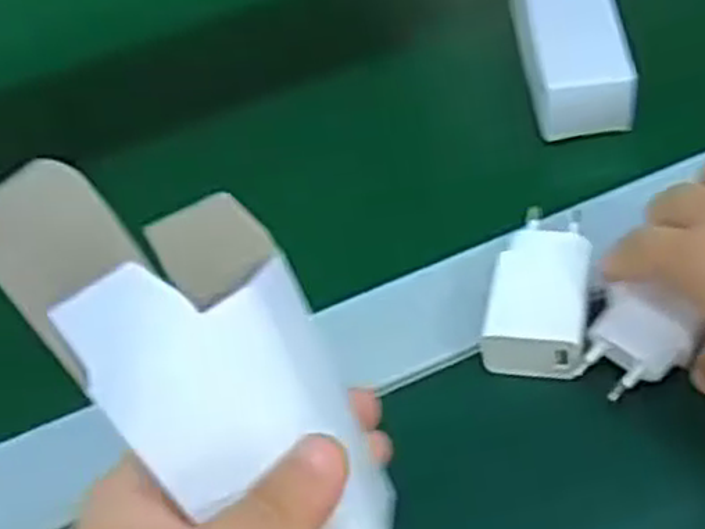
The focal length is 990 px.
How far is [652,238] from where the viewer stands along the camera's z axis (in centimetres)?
35.9

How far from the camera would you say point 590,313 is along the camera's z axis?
0.39 m

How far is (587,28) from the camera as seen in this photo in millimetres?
494

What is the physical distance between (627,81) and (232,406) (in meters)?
0.29

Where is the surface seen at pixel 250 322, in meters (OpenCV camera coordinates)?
(-0.025, 0.016, 0.262)

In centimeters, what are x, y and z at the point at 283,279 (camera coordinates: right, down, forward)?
(-1.8, 0.5, 28.3)

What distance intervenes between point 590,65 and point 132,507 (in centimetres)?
31.8

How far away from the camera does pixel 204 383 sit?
0.26 metres

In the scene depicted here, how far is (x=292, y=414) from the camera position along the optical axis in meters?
0.27

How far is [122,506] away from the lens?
265 mm

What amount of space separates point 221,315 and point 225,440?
0.03m

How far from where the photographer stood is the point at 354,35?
894 mm

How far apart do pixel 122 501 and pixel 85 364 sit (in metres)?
0.04

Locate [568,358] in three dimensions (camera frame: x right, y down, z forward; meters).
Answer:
(0.085, 0.037, 0.380)

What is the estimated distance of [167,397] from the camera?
25.6 centimetres

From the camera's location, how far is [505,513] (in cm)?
38.8
